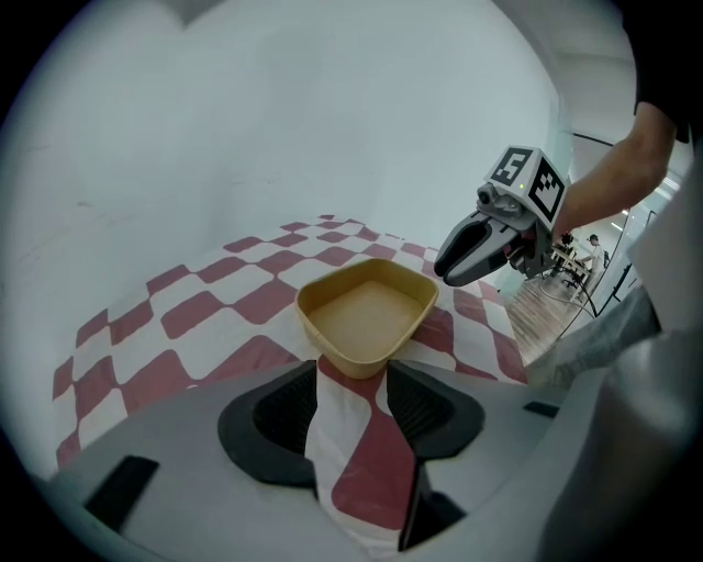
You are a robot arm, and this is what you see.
Relative to the camera, point (338, 368) sits at a depth of fifteen centimetres.
The Euclidean distance from point (311, 248) to point (380, 304) measures twenty-four centimetres.
Weighing point (311, 248) against point (380, 304) for camera distance, the nearer is point (380, 304).
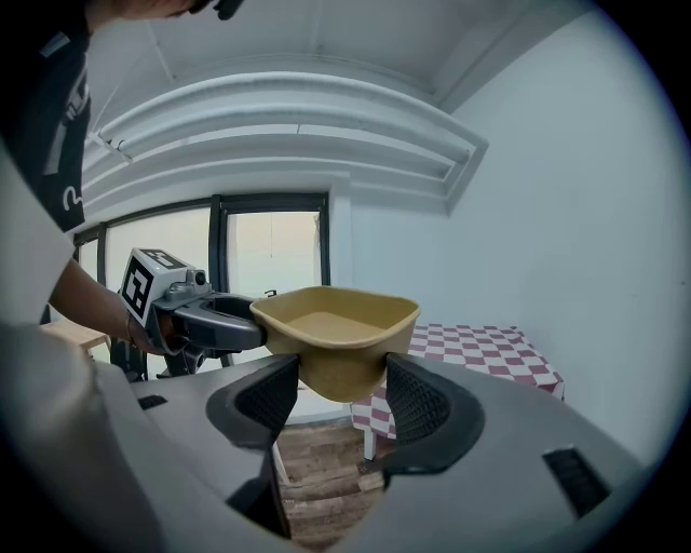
Relative to the camera, point (324, 185) sits at a depth of one hundred thirteen centimetres.
The Euclidean distance from point (324, 185) to point (316, 270) measures sixty-seven centimetres.
Weighing point (228, 144) against point (259, 206) for camera distance, the nearer is point (228, 144).
